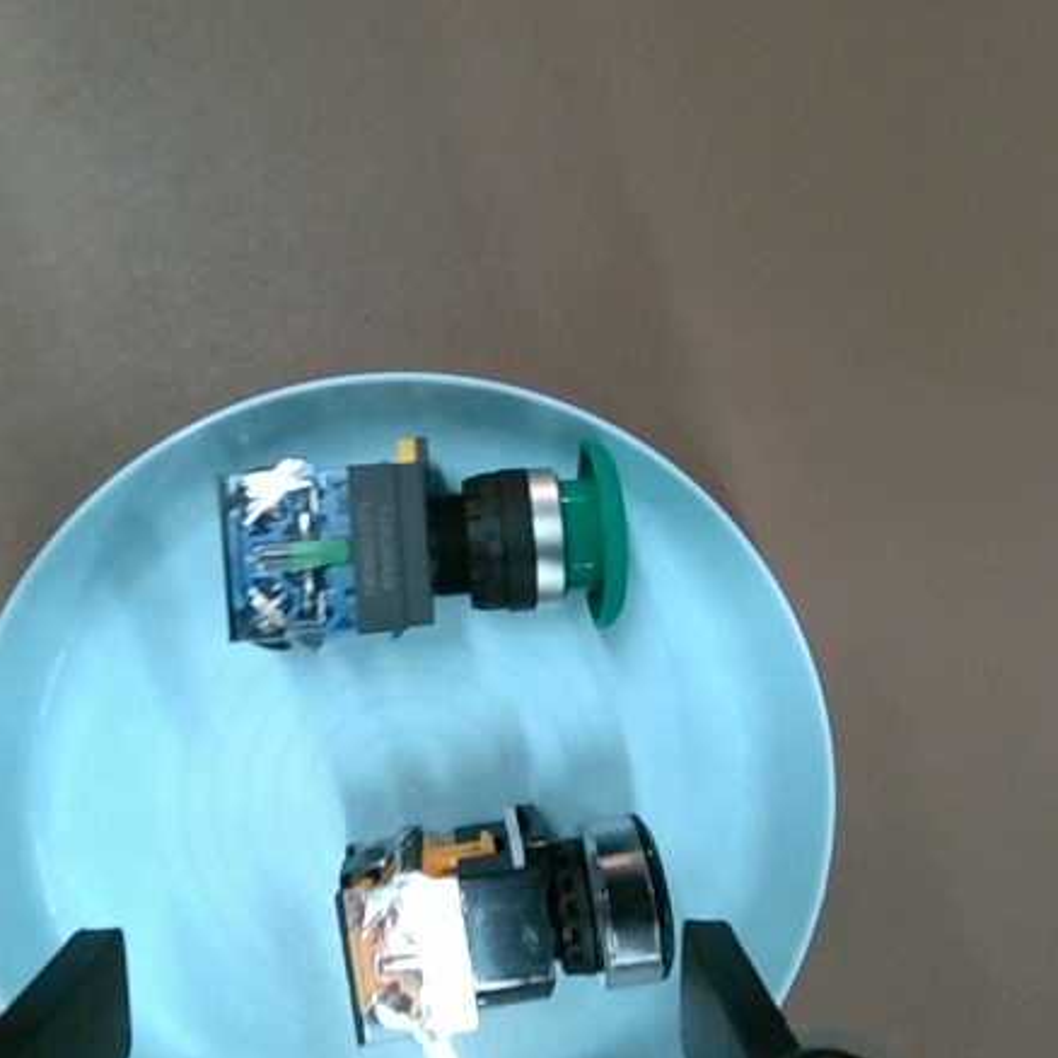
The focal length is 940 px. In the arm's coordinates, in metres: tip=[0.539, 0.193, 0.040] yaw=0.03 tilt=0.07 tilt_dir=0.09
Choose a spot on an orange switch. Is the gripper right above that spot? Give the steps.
Orange switch: pixel (496, 933)
Spot straight below the gripper: (410, 896)
Error right in the image: about 0.017 m
Error up in the image: about -0.008 m
Image right, in the arm's axes = (cos(yaw), sin(yaw)) = (cos(0.03), sin(0.03)) = (1.000, 0.030)
Image up, in the arm's axes = (-sin(yaw), cos(yaw)) = (-0.030, 1.000)
Move = error right * image right + error up * image up = 0.017 * (1.000, 0.030) + (-0.008) * (-0.030, 1.000) = (0.017, -0.007) m
Goal = tip + move = (0.539, 0.193) + (0.017, -0.007) = (0.556, 0.186) m
Distance to move = sqrt(0.017^2 + (-0.007)^2) = 0.018 m
Lined up (within 0.02 m)? 0.018 < 0.02, so yes
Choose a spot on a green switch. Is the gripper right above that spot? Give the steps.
Green switch: pixel (414, 549)
Spot straight below the gripper: (410, 896)
Error right in the image: about 0.002 m
Error up in the image: about 0.069 m
Image right, in the arm's axes = (cos(yaw), sin(yaw)) = (cos(0.03), sin(0.03)) = (1.000, 0.030)
Image up, in the arm's axes = (-sin(yaw), cos(yaw)) = (-0.030, 1.000)
Move = error right * image right + error up * image up = 0.002 * (1.000, 0.030) + 0.069 * (-0.030, 1.000) = (0.000, 0.069) m
Goal = tip + move = (0.539, 0.193) + (0.000, 0.069) = (0.539, 0.262) m
Distance to move = sqrt(0.000^2 + 0.069^2) = 0.069 m
Lined up (within 0.02 m)? 0.069 >= 0.02, so no
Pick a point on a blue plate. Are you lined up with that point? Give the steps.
Blue plate: pixel (51, 798)
Spot straight below the gripper: (410, 896)
Error right in the image: about -0.078 m
Error up in the image: about 0.016 m
Image right, in the arm's axes = (cos(yaw), sin(yaw)) = (cos(0.03), sin(0.03)) = (1.000, 0.030)
Image up, in the arm's axes = (-sin(yaw), cos(yaw)) = (-0.030, 1.000)
Move = error right * image right + error up * image up = -0.078 * (1.000, 0.030) + 0.016 * (-0.030, 1.000) = (-0.078, 0.014) m
Goal = tip + move = (0.539, 0.193) + (-0.078, 0.014) = (0.461, 0.207) m
Distance to move = sqrt((-0.078)^2 + 0.014^2) = 0.079 m
Lined up (within 0.02 m)? 0.079 >= 0.02, so no
